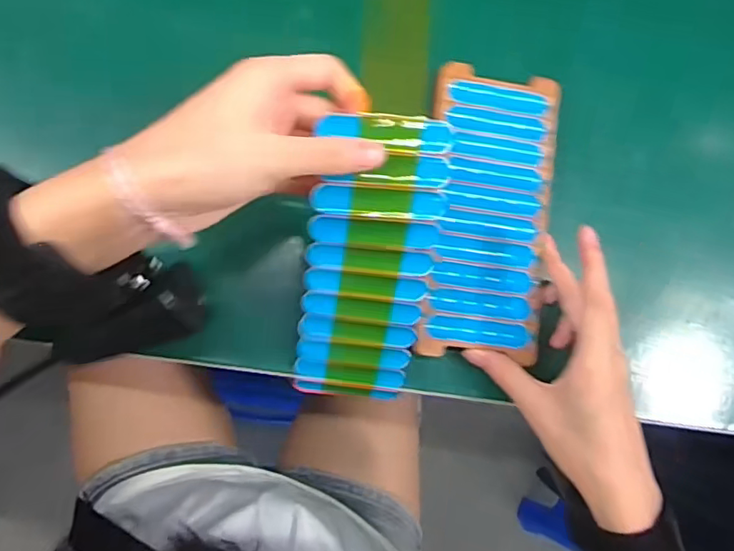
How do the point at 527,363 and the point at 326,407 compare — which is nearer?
the point at 527,363

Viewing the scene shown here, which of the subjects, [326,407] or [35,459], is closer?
[326,407]

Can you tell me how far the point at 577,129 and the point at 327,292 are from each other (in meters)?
0.216

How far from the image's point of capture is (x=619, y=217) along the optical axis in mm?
391

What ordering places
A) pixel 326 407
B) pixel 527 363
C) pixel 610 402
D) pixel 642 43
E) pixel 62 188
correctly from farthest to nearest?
1. pixel 326 407
2. pixel 642 43
3. pixel 527 363
4. pixel 610 402
5. pixel 62 188

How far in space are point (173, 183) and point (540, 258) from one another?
0.727ft

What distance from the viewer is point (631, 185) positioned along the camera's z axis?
1.283ft

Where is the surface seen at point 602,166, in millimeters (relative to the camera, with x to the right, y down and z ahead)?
(160, -74, 385)

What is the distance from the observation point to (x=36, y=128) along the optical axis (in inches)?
12.81

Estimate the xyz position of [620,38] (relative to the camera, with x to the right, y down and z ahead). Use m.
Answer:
(0.172, -0.160, 0.385)

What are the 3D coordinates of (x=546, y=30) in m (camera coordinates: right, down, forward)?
(0.122, -0.166, 0.385)

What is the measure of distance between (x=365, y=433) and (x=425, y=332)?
0.271 metres

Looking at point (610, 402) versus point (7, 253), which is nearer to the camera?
point (7, 253)

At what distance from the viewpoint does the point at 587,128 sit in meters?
0.386

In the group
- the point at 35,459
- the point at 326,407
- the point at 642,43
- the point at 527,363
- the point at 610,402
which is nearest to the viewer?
the point at 610,402

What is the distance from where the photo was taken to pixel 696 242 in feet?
1.303

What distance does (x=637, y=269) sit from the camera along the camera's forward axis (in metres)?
0.397

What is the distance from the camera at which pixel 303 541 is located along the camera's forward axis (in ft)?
1.441

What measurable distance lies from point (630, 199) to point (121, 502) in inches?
18.53

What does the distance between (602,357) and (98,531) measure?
41.4cm

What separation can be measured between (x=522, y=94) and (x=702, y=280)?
18.6cm

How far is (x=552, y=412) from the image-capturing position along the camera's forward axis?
308mm

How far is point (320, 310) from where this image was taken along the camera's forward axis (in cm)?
30.2
